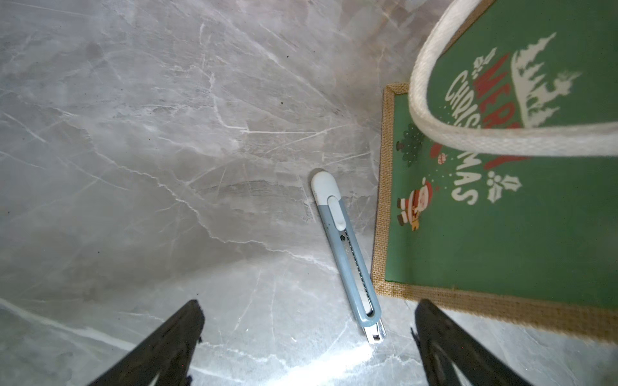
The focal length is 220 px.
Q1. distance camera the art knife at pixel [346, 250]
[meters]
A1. Around 0.22 m

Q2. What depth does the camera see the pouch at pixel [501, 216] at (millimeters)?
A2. Around 135 mm

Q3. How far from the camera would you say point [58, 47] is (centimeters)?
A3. Around 19 cm

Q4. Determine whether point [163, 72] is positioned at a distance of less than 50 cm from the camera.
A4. Yes

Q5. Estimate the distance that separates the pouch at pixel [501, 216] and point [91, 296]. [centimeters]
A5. Around 29 cm

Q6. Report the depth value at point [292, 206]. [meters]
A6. Around 0.22 m

